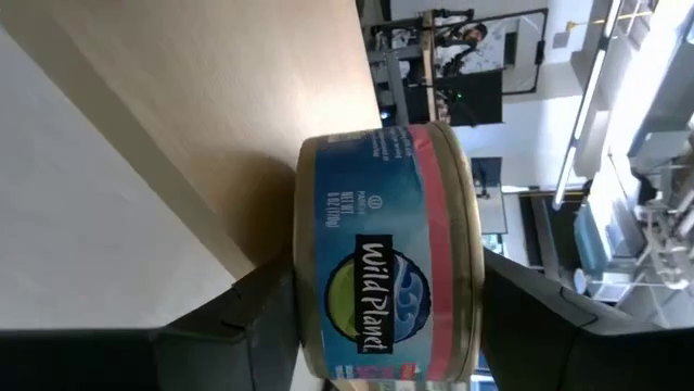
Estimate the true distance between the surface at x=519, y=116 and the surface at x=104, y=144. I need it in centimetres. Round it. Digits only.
452
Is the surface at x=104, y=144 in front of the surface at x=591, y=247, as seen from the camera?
yes
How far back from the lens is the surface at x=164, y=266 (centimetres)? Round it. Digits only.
26
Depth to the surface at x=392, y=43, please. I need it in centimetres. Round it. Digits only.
334
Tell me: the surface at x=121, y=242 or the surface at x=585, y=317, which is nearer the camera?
surface at x=585, y=317
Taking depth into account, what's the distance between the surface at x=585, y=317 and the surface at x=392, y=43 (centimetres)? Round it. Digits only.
362
